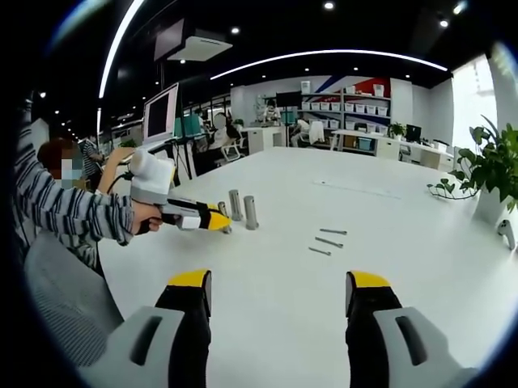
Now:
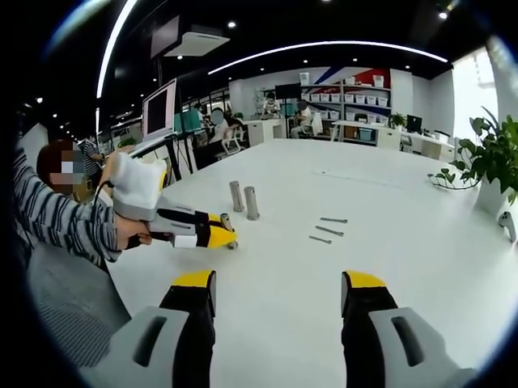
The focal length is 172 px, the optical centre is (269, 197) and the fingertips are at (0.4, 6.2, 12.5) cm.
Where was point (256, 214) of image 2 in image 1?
[255, 224]
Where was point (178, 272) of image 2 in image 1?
[174, 272]
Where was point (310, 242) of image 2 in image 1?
[309, 253]
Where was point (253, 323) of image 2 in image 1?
[250, 330]
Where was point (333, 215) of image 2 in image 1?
[332, 226]
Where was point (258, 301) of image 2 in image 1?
[255, 309]
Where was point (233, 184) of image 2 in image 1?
[232, 193]
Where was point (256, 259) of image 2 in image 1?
[255, 267]
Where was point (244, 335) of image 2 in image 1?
[240, 341]
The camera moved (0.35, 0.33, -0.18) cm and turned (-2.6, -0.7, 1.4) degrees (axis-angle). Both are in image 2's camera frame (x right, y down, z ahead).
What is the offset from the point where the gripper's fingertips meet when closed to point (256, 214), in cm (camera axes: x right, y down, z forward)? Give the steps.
In image 1: (255, 224)
Lens distortion: small
Corrected for the turn = (255, 224) rotated by (2.6, 0.7, -1.4) degrees = (258, 216)
Shift in x = 258 − 256 = 2 px, too small to triangulate
Estimated depth ≈ 33.1 cm
Right of the camera = (x − centre x) × depth / focal length = (256 − 269) × 33.1 / 172 = -2.5 cm
Down from the camera = (y − centre y) × depth / focal length = (214 − 197) × 33.1 / 172 = 3.3 cm
From the fingertips = (right, down, depth) − fingertips = (-2.5, 3.3, 33.1) − (0.4, 6.2, 12.5) = (-2.9, -2.9, 20.6) cm
Is that point where the fingertips would close? no
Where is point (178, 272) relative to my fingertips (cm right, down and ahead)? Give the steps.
In image 1: (174, 272)
Lens distortion: too large to triangulate
Estimated depth ≈ 21.8 cm
Right of the camera ≈ -14.0 cm
Down from the camera ≈ 11.6 cm
From the fingertips = (right, down, depth) − fingertips = (-14.0, 11.6, 21.8) − (0.4, 6.2, 12.5) = (-14.4, 5.4, 9.3) cm
Is that point where the fingertips would close? no
